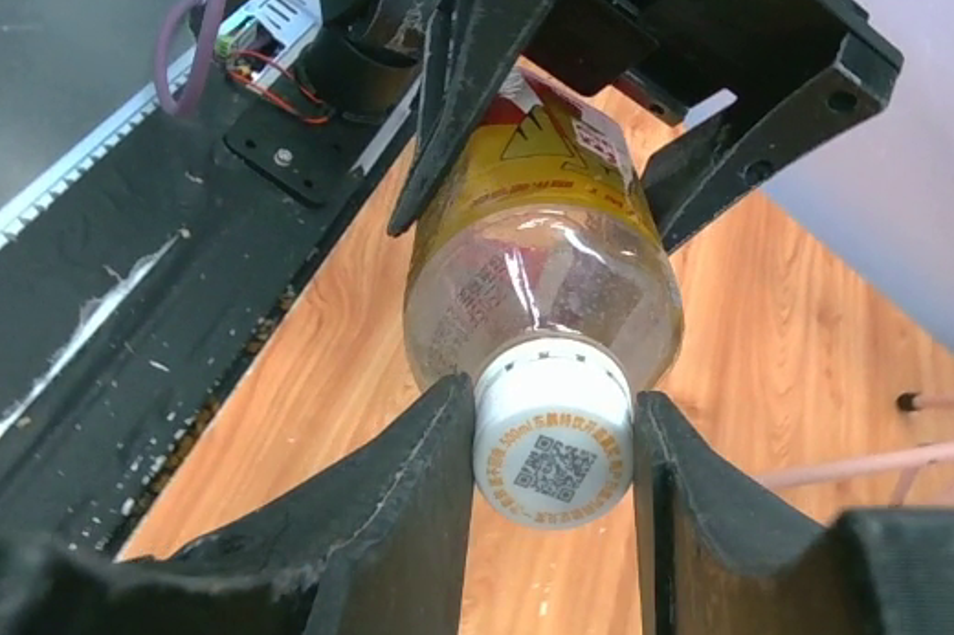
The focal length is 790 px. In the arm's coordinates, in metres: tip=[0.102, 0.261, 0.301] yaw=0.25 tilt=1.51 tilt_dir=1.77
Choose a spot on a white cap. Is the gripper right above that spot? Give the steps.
White cap: pixel (553, 395)
Spot straight below the gripper: (555, 404)
Error right in the image ≈ -0.009 m
Error up in the image ≈ -0.007 m
Image right, in the arm's axes = (cos(yaw), sin(yaw)) = (cos(0.25), sin(0.25)) = (0.969, 0.247)
Image up, in the arm's axes = (-sin(yaw), cos(yaw)) = (-0.247, 0.969)
Move = error right · image right + error up · image up = -0.009 · (0.969, 0.247) + (-0.007) · (-0.247, 0.969) = (-0.007, -0.009) m
New position = tip + move = (0.102, 0.261) + (-0.007, -0.009) = (0.095, 0.252) m
Length of the move = √((-0.007)² + (-0.009)²) = 0.011 m
Lined up (within 0.02 m)? 0.011 < 0.02, so yes
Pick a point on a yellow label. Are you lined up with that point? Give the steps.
Yellow label: pixel (547, 156)
Spot straight below the gripper: (555, 404)
Error right in the image ≈ 0.001 m
Error up in the image ≈ 0.073 m
Image right, in the arm's axes = (cos(yaw), sin(yaw)) = (cos(0.25), sin(0.25)) = (0.969, 0.247)
Image up, in the arm's axes = (-sin(yaw), cos(yaw)) = (-0.247, 0.969)
Move = error right · image right + error up · image up = 0.001 · (0.969, 0.247) + 0.073 · (-0.247, 0.969) = (-0.017, 0.071) m
New position = tip + move = (0.102, 0.261) + (-0.017, 0.071) = (0.085, 0.332) m
Length of the move = √((-0.017)² + 0.071²) = 0.073 m
Lined up (within 0.02 m)? 0.073 ≥ 0.02, so no
